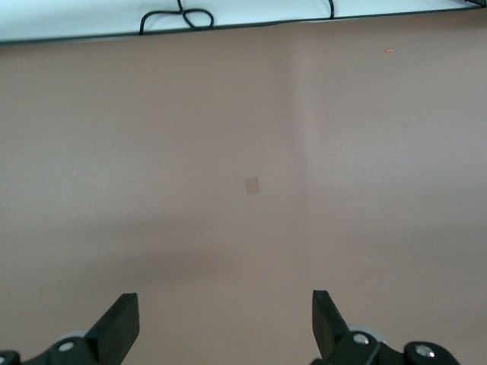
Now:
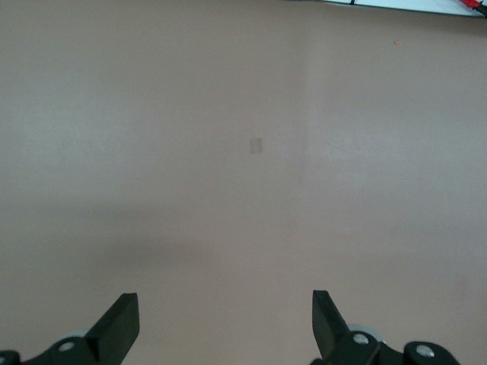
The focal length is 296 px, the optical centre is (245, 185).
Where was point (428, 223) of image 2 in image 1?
[456, 241]
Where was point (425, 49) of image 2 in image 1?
[421, 52]
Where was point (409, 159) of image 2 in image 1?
[422, 174]
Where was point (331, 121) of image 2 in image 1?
[329, 146]
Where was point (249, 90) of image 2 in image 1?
[235, 127]
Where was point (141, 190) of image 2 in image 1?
[138, 251]
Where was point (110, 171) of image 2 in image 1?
[103, 236]
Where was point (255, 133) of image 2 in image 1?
[249, 172]
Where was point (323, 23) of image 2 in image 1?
[305, 44]
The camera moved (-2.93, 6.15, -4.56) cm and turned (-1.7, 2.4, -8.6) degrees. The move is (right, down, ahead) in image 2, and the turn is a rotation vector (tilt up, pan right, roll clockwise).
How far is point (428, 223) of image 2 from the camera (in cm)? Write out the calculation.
In image 1: (456, 241)
Lens distortion: small
Corrected for the turn = (456, 241) rotated by (1.7, -2.4, 8.6) degrees = (427, 259)
Disparity in y = 259 − 223 = 36 px
Pixels from centre = 259 − 185 = 74 px
Depth = (focal length × move down − pixels from centre × move ahead) ÷ disparity = (296 × 6.15 − 74 × (-4.56)) ÷ 36 = (1820.4 − (-337.44)) ÷ 36 = 2157.84 ÷ 36 = 59.9 cm
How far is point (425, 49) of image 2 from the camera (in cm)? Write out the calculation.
In image 1: (421, 52)
Lens distortion: small
Corrected for the turn = (421, 52) rotated by (1.7, -2.4, 8.6) degrees = (425, 72)
Disparity in y = 72 − 49 = 23 px
Pixels from centre = 72 − 185 = -113 px
Depth = (focal length × move down − pixels from centre × move ahead) ÷ disparity = (296 × 6.15 − (-113) × (-4.56)) ÷ 23 = (1820.4 − 515.28) ÷ 23 = 1305.12 ÷ 23 = 56.7 cm
